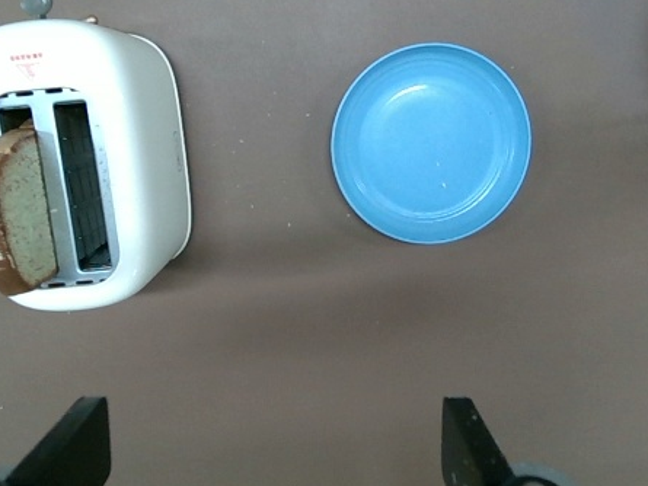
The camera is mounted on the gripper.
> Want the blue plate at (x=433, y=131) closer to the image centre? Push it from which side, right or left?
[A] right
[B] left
A
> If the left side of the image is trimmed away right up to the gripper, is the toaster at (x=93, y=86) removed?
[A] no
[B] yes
B
